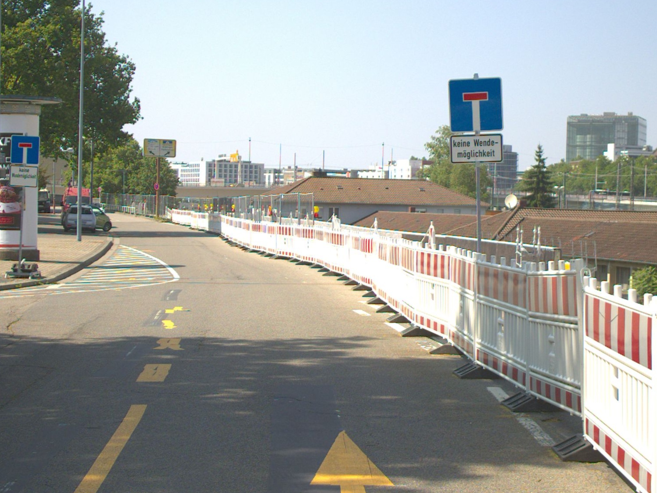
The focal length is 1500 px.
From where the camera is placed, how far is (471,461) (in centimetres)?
935

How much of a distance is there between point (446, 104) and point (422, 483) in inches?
344

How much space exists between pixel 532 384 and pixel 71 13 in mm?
69524

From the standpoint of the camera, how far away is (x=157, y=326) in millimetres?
19529

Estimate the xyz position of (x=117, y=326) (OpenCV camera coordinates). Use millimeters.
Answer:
(-2732, 1034, 19428)

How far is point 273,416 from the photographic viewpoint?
11158 mm

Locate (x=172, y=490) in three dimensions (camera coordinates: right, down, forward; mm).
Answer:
(-869, 1350, 8377)

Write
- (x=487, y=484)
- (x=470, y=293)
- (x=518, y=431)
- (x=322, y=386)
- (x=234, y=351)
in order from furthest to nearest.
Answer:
1. (x=234, y=351)
2. (x=470, y=293)
3. (x=322, y=386)
4. (x=518, y=431)
5. (x=487, y=484)

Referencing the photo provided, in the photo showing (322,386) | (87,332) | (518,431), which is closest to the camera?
(518,431)

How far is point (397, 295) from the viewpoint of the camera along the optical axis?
2269cm

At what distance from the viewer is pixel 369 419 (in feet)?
36.1

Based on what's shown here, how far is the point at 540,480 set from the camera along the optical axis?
28.2 feet

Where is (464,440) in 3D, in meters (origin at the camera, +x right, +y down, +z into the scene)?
(0.92, 1.30, 10.12)

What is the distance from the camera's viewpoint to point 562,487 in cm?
845

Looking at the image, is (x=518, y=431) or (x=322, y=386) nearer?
(x=518, y=431)

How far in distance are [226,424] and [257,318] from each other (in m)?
10.2

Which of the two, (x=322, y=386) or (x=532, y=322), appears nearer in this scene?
(x=532, y=322)

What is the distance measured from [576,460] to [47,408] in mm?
4552

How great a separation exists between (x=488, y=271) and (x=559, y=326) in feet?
9.13

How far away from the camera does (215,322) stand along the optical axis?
66.4 ft

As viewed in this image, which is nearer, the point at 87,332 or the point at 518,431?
the point at 518,431

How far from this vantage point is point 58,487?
8.42 meters

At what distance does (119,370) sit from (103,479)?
218 inches
